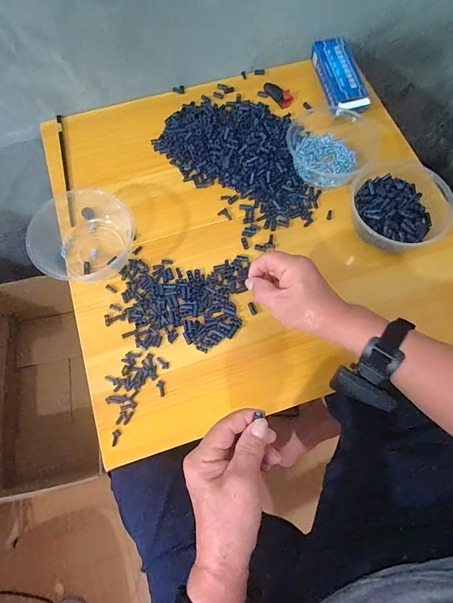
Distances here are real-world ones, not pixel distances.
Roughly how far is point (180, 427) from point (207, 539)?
17.8 centimetres

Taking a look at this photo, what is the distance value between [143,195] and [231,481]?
1.484 ft

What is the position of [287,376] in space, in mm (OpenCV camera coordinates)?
(82, 100, 465)

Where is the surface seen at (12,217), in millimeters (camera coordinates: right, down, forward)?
(-489, -191, 808)

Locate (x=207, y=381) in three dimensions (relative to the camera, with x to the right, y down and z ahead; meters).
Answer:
(-0.025, 0.107, 0.463)

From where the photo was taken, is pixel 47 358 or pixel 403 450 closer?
pixel 403 450

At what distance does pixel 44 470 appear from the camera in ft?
3.04

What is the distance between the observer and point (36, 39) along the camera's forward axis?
522 mm

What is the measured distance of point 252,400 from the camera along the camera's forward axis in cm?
45.5

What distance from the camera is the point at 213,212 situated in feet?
1.82

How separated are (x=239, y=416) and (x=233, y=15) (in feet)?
2.07

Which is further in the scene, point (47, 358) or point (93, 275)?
point (47, 358)

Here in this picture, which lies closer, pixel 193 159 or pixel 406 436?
pixel 406 436

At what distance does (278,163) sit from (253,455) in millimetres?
443

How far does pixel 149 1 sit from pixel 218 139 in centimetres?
21.6

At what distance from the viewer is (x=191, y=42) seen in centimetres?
60.4

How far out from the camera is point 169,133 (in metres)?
0.60

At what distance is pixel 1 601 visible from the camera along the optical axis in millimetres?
787

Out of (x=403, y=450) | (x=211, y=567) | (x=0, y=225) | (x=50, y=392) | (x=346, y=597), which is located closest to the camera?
(x=211, y=567)

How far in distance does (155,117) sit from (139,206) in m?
0.18

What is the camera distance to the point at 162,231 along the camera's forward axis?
54.7cm

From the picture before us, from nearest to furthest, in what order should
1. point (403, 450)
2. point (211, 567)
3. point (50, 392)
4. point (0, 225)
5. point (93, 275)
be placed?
point (211, 567) → point (403, 450) → point (93, 275) → point (0, 225) → point (50, 392)

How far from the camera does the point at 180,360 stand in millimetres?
471
